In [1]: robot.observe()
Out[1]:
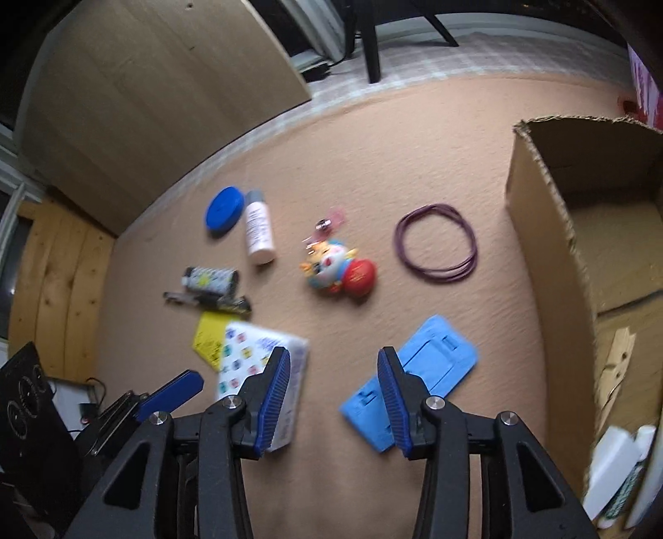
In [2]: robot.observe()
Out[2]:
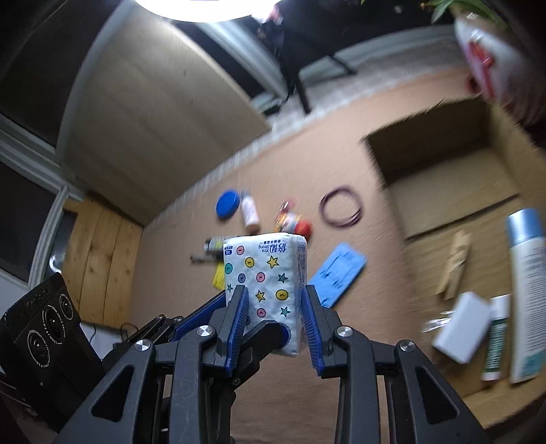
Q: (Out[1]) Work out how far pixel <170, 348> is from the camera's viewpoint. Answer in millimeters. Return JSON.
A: {"estimate_mm": 233}
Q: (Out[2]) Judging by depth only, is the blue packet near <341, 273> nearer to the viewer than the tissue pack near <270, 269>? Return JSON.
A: {"estimate": false}
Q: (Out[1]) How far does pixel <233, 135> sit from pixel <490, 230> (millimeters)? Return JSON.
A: {"estimate_mm": 334}
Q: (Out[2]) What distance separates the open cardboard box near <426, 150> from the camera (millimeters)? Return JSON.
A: {"estimate_mm": 167}
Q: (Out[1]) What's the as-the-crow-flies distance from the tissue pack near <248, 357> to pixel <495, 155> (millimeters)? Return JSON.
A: {"estimate_mm": 217}
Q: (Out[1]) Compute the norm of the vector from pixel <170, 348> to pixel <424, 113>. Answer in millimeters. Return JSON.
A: {"estimate_mm": 340}
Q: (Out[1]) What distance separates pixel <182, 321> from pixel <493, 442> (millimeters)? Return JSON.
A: {"estimate_mm": 272}
